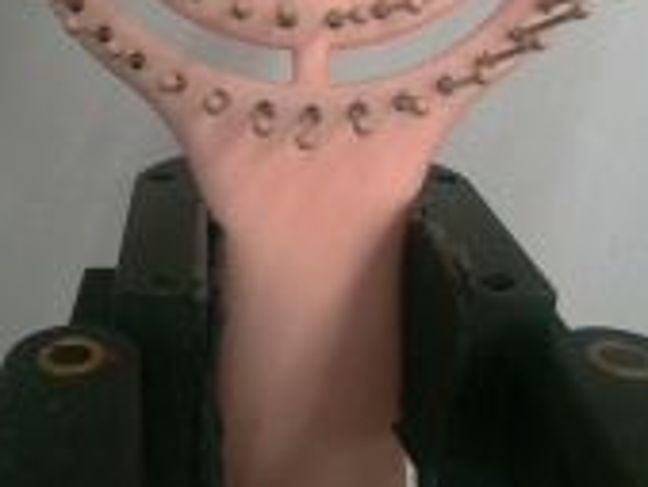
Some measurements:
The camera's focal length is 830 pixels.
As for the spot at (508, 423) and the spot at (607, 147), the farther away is the spot at (607, 147).
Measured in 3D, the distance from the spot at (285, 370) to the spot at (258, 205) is 1.5 cm.
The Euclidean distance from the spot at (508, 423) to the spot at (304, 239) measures 2.3 cm.
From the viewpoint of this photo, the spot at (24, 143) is 15.8 cm away.
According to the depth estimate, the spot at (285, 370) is 7.7 cm from the camera.
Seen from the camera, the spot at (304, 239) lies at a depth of 7.6 cm.
